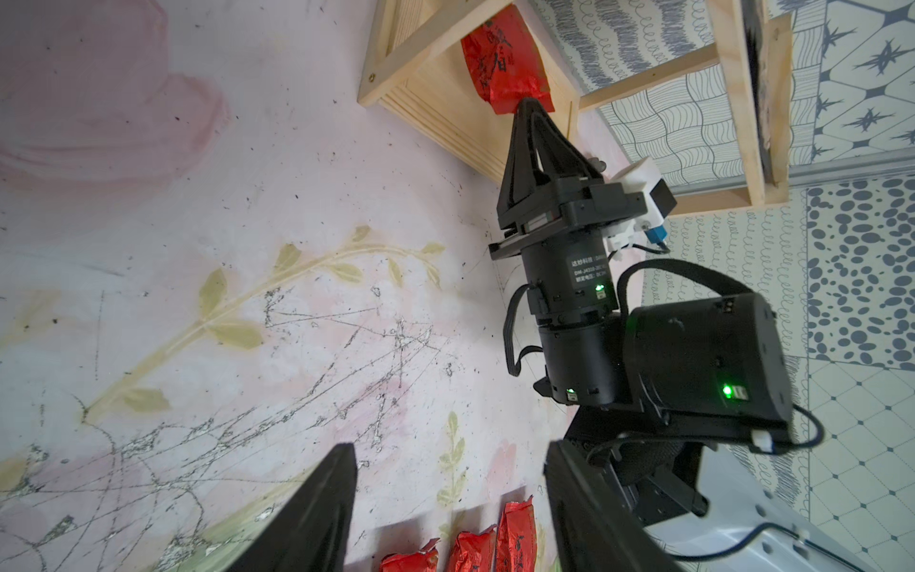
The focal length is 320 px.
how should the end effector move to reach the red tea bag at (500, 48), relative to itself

1.4 inches to the right, 4.8 inches up and 8.5 inches forward in the hand's frame.

